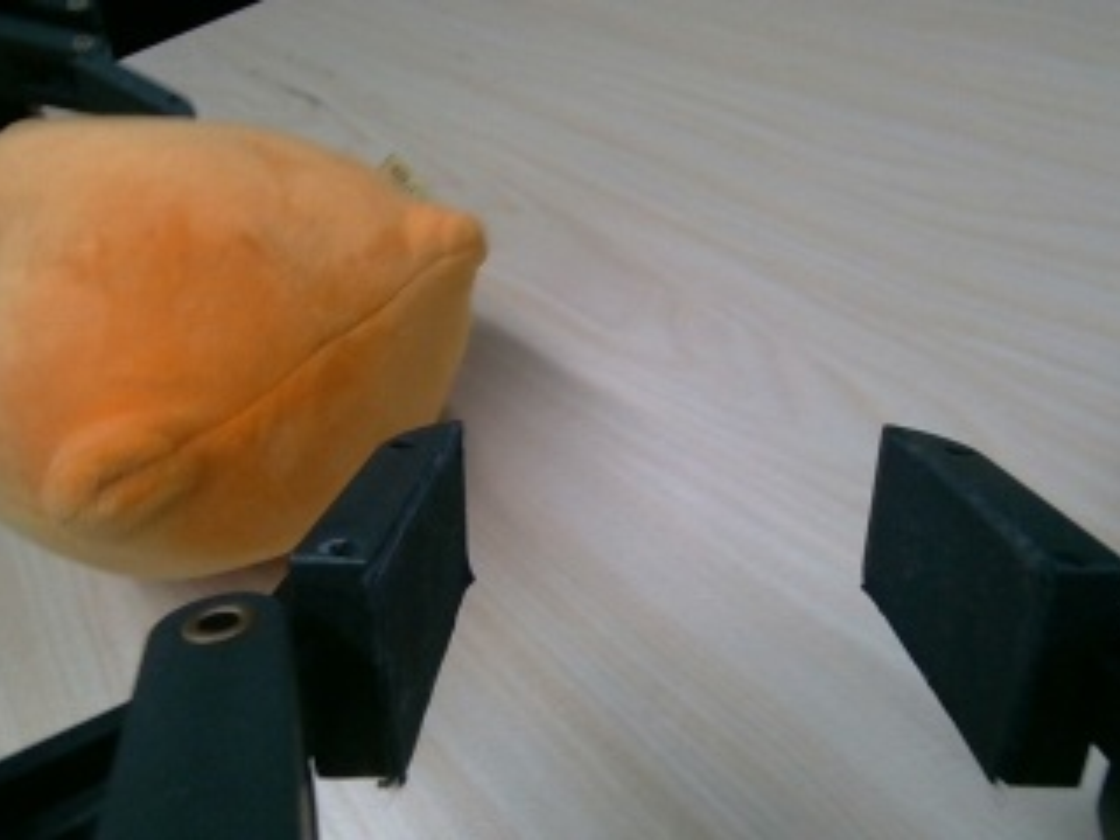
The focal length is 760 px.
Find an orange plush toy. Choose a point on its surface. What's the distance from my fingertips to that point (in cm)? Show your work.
Where the fingertips would meet: at (654, 464), depth ≈ 11.2 cm
Orange plush toy: at (204, 337), depth ≈ 15.2 cm
Ahead = object depth - fingertip depth = 15.2 - 11.2 = 4.0 cm
Right of the fingertips ≈ -8.7 cm
Down from the fingertips ≈ -2.3 cm
Straight-line distance = √(ahead² + right² + down²) = √(4.0² + (-8.7)² + (-2.3)²) = 9.8 cm
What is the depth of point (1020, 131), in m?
0.302
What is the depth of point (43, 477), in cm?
14.8
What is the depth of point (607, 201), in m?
0.306
